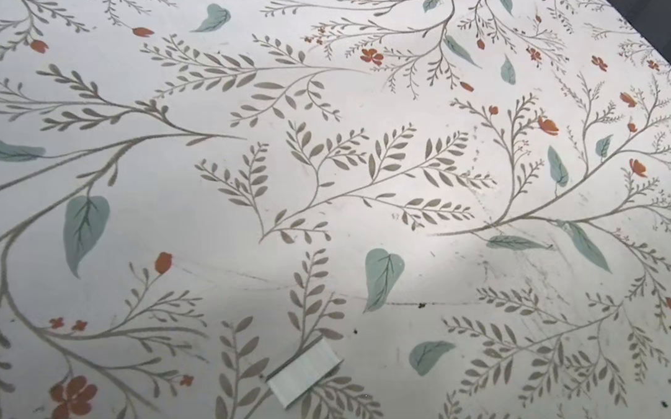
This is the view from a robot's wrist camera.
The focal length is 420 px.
**Distance of the spot at [490, 70] from the lens? Measure in millimeters.**
293 mm

**Distance of the spot at [659, 408] from the lens? Measure in millimeters.**
178 mm

**Distance of the spot at [150, 263] from the lens? Measure in millimeters.**
173 mm

**Distance of the spot at [658, 194] from the lens? Measure in millimeters.**
265 mm

**Distance of the spot at [200, 201] from the lens? Measure in millimeters.**
192 mm

**Distance of the spot at [515, 92] from the lens? Measure in millimeters.**
287 mm

**Need depth of the spot at [631, 274] from the camera. Measure in millimeters.**
220 mm

